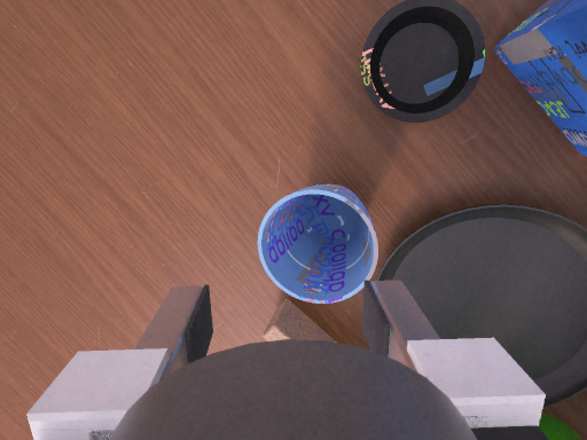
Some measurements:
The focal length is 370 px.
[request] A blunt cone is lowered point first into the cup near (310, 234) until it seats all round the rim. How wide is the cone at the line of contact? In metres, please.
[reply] 0.053 meters.
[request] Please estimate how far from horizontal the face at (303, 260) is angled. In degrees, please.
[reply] 80°.
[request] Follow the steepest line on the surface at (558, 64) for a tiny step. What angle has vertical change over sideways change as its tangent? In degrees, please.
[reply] 90°.
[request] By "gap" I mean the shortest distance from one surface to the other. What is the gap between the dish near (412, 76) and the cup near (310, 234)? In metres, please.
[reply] 0.042 meters.
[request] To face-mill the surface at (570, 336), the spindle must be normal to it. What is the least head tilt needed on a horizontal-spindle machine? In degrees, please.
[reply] 90°.
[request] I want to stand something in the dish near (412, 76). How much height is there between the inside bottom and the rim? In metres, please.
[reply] 0.014 meters.
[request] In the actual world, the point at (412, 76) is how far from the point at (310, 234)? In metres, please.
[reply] 0.103 meters.
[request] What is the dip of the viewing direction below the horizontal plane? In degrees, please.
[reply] 68°.
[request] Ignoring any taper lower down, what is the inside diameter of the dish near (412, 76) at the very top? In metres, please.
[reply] 0.047 meters.
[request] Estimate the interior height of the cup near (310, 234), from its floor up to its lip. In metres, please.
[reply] 0.058 meters.
